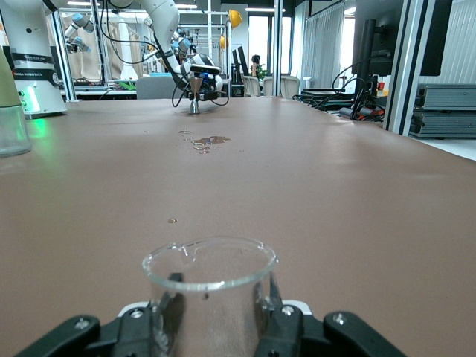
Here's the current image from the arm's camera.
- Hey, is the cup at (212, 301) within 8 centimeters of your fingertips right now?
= Yes.
